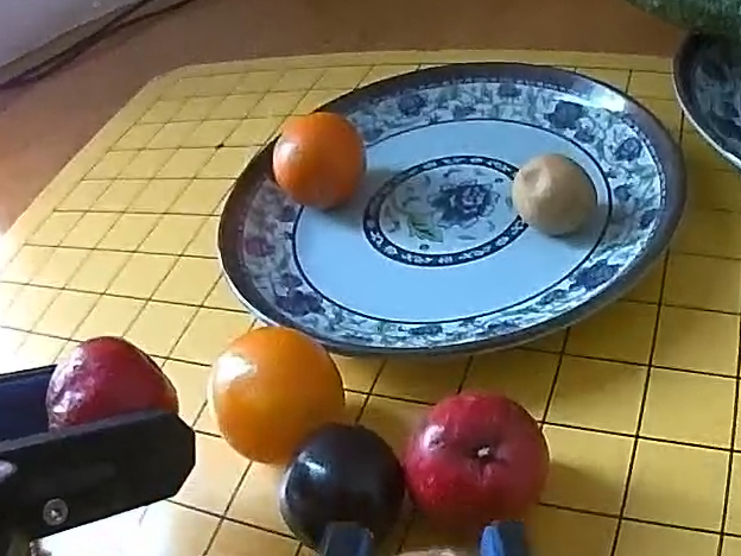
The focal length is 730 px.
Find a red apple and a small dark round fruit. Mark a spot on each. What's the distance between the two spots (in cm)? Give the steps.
Red apple: pixel (477, 449), depth ≈ 14.4 cm
Small dark round fruit: pixel (346, 476), depth ≈ 14.9 cm
Offset in the image plane ≈ 2.8 cm
Depth offset = 14.9 - 14.4 = 0.5 cm
Total distance = sqrt(offset in the image plane^2 + depth offset^2) = sqrt(2.8^2 + 0.5^2) = 2.8 cm
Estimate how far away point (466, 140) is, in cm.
25.8
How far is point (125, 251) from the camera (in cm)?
26.3
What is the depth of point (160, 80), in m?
0.367
